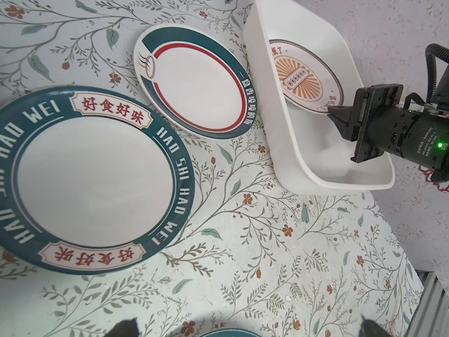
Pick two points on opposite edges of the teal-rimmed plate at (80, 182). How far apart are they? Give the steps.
Physical size ~ 18.2 cm
Opposite edges: (69, 273), (90, 87)
Size in pixels = sqrt((90 - 69)**2 + (273 - 87)**2) = 187 px
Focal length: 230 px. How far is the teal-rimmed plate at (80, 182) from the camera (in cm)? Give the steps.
Distance = focal length * physical size / size in pixels = 230 * 18.2 / 187 = 22.4 cm
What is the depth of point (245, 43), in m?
0.416
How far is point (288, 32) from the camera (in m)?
0.468
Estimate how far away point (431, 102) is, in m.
0.272
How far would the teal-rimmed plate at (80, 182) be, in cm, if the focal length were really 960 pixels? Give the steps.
Distance = focal length * physical size / size in pixels = 960 * 18.2 / 187 = 93.4 cm
